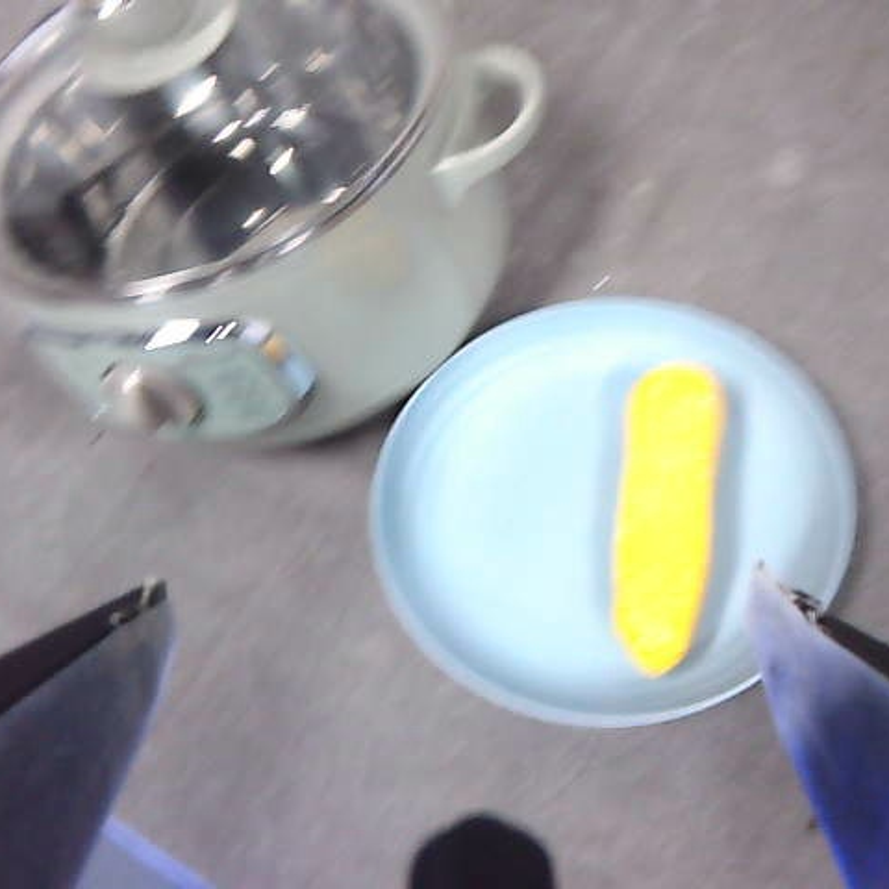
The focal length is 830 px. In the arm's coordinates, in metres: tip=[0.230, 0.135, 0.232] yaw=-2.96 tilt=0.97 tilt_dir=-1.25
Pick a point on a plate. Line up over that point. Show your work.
Plate: at (493, 502)
Spot straight below the gripper: (570, 831)
Offset right in the picture ≈ -0.027 m
Offset up in the picture ≈ 0.137 m
Picture right, in the arm's axes = (cos(yaw), sin(yaw)) = (cos(-2.96), sin(-2.96)) = (-0.984, -0.181)
Picture up, in the arm's axes = (-sin(yaw), cos(yaw)) = (0.181, -0.984)
Move = offset right * picture right + offset up * picture up = -0.027 * (-0.984, -0.181) + 0.137 * (0.181, -0.984) = (0.051, -0.130) m
New position = tip + move = (0.230, 0.135) + (0.051, -0.130) = (0.281, 0.005) m
Length of the move = sqrt(0.051^2 + (-0.130)^2) = 0.140 m
Already lined up (within 0.02 m)? 0.140 >= 0.02, so no
